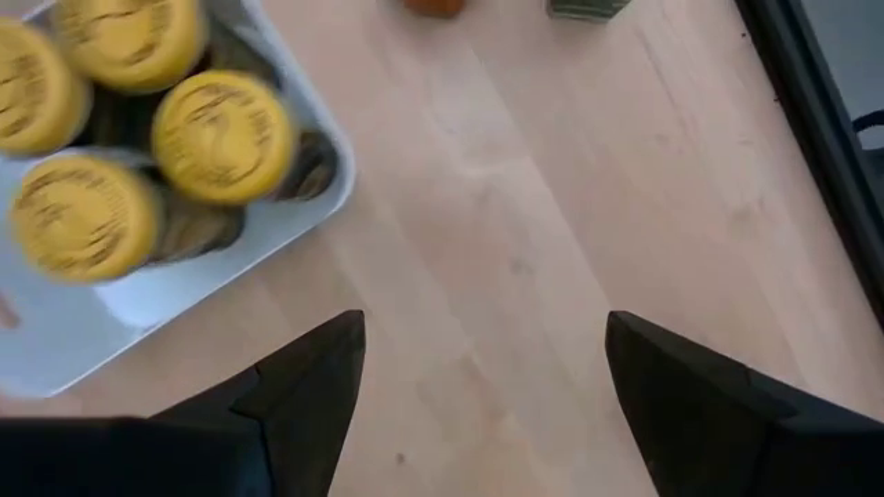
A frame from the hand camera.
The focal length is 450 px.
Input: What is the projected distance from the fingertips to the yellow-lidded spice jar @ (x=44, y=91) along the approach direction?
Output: 0.075 m
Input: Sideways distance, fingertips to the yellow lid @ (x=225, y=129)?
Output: Left 0.092 m
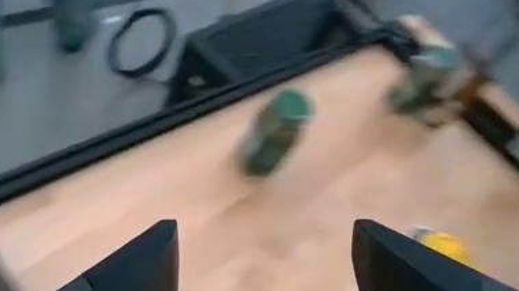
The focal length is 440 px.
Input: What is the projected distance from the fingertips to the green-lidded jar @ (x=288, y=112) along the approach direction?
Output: 0.336 m
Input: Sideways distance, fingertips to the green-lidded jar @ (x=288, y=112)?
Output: Right 0.053 m
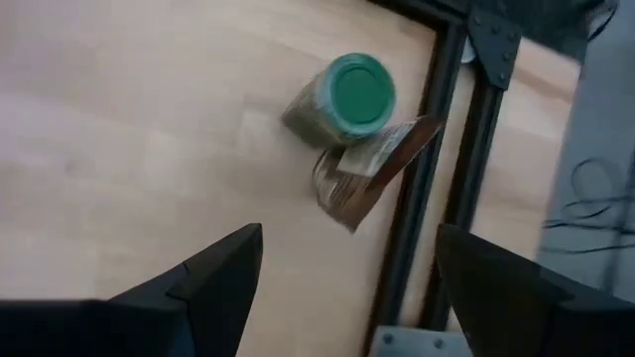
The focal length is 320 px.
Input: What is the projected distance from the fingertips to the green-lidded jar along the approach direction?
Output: 0.083 m
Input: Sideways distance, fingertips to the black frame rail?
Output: Right 0.149 m
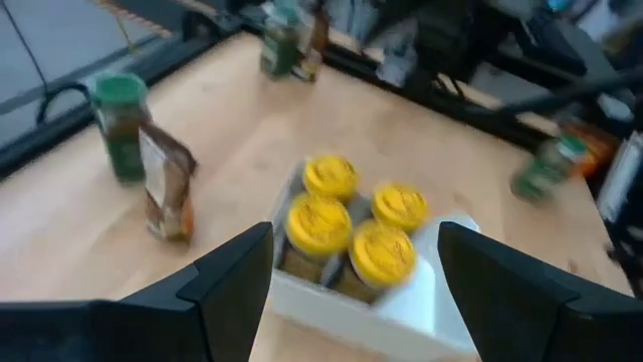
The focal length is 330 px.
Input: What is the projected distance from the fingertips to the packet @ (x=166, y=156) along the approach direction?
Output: 0.140 m
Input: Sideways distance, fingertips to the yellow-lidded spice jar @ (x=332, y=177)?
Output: Left 0.004 m
